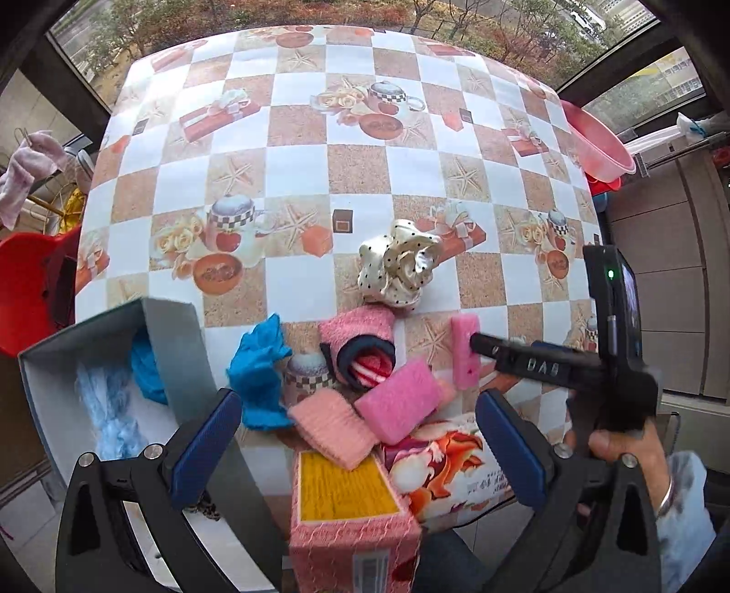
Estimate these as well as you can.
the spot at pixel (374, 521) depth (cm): 14
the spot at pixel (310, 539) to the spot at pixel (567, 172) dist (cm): 57
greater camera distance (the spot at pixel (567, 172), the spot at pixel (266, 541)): spot at pixel (567, 172)
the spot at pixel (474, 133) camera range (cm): 30
